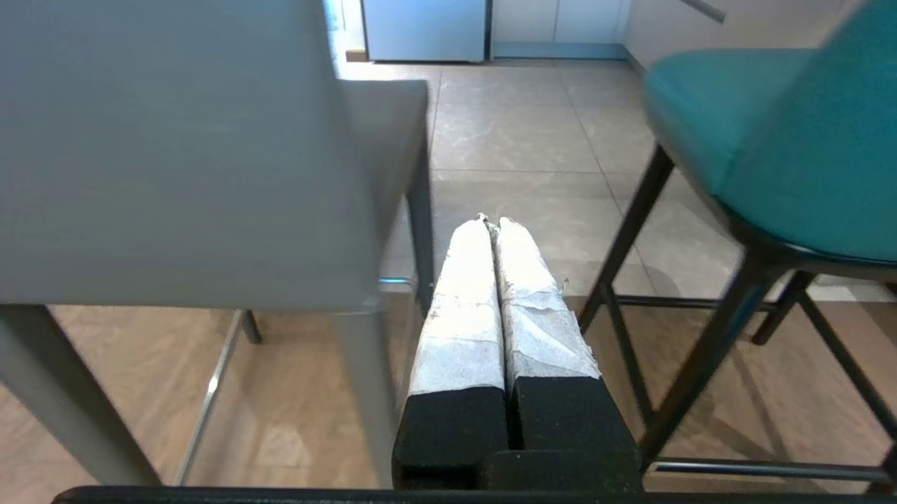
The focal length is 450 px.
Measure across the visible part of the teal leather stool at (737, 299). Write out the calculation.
Physical size: about 60.6 cm
Edge pixels: (737, 50), (737, 474)
Apparent size = 474 - 50 = 424 px
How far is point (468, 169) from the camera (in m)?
1.590
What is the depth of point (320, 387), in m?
0.925
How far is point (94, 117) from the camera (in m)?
0.255
